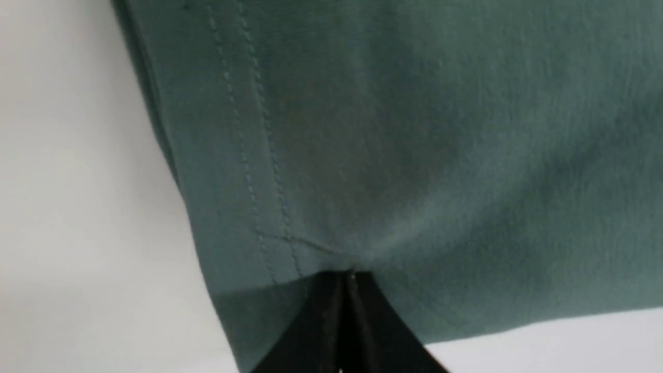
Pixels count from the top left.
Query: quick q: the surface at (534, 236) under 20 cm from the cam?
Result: Yes.
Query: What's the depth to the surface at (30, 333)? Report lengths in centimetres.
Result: 13.5 cm.
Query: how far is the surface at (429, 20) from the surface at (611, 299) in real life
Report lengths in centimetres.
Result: 9.2 cm.
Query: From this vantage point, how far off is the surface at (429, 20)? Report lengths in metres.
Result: 0.102 m.
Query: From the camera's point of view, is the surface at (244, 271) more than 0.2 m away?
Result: No.
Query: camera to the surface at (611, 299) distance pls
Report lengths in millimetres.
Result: 130 mm.
